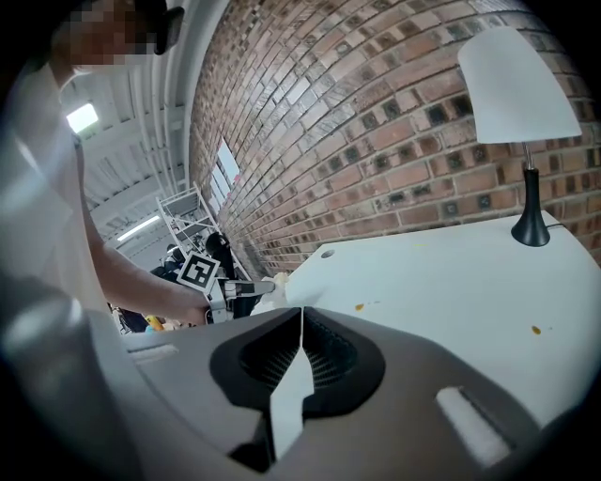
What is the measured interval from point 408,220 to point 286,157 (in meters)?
0.53

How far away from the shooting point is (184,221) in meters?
1.66

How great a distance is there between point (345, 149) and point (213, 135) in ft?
3.59

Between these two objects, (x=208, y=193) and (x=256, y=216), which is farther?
(x=208, y=193)

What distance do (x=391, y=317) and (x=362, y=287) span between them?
10.3cm

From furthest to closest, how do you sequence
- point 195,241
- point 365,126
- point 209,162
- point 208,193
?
1. point 195,241
2. point 208,193
3. point 209,162
4. point 365,126

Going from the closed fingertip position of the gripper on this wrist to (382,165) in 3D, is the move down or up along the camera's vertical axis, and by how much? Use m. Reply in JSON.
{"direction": "up", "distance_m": 0.267}

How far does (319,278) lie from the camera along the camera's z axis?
41.7cm

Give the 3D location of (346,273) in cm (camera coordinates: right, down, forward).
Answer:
(12.4, 9.5, 37.2)

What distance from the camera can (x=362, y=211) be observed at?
472 millimetres

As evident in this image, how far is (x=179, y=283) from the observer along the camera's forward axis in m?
0.22

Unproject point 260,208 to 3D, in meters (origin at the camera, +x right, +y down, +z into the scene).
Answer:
(-0.273, -0.207, 0.911)

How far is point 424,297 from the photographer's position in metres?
0.19

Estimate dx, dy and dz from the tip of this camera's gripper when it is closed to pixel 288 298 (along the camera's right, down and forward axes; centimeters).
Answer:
(-3.0, 12.0, 28.7)

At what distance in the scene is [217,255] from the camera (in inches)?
41.03

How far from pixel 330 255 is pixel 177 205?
8.050 ft

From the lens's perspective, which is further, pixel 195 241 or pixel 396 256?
pixel 195 241

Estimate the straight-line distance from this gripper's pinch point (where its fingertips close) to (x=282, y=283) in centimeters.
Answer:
22.2

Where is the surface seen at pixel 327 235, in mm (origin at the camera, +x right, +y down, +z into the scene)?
(118, -17, 641)

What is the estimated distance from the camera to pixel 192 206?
7.100ft

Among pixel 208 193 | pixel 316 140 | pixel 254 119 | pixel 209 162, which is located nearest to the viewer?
pixel 316 140

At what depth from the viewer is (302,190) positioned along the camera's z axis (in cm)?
60.2

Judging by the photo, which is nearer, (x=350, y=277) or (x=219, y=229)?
(x=350, y=277)

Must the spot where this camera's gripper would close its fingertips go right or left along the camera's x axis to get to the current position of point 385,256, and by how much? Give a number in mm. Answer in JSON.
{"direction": "right", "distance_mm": 234}

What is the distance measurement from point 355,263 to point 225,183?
1.20 meters

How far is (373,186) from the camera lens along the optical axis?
0.40 metres

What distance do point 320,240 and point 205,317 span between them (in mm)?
561
